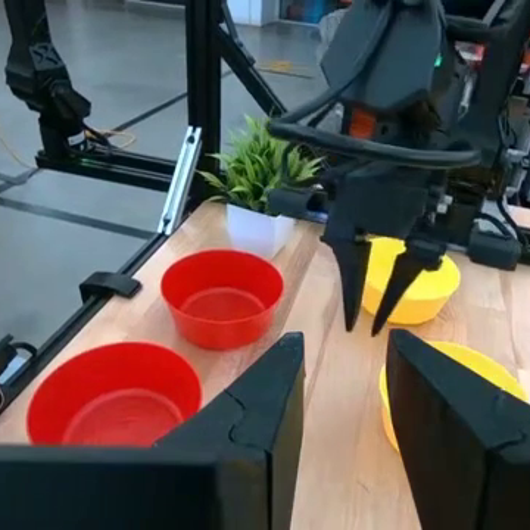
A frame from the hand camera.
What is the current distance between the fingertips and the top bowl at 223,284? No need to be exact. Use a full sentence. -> From the end effector fingertips to the top bowl at 223,284 it is 42 centimetres.
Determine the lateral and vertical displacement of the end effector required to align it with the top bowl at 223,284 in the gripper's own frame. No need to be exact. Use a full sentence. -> The alignment correction needed for the top bowl at 223,284 in the gripper's own frame is 9 centimetres to the left and 15 centimetres down.
